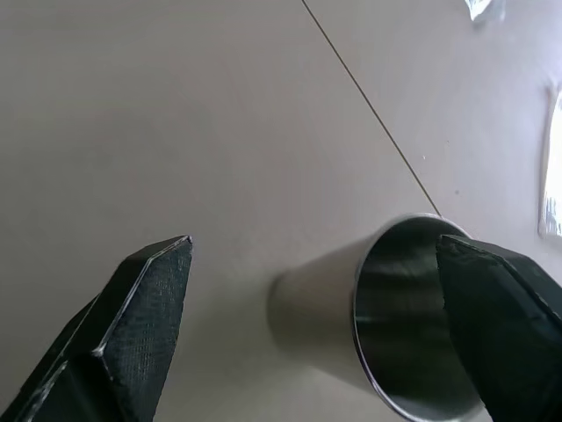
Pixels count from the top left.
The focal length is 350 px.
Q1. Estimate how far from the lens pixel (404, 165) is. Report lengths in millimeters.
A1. That's 233 mm.

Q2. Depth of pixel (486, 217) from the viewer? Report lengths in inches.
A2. I'd say 10.1 in.

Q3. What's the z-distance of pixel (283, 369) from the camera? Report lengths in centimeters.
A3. It's roughly 15.6 cm from the lens.

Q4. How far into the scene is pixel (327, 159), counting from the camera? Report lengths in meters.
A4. Somewhere near 0.207 m.

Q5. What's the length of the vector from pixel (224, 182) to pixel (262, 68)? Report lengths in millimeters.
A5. It comes to 77 mm.

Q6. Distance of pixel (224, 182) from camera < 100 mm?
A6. No.

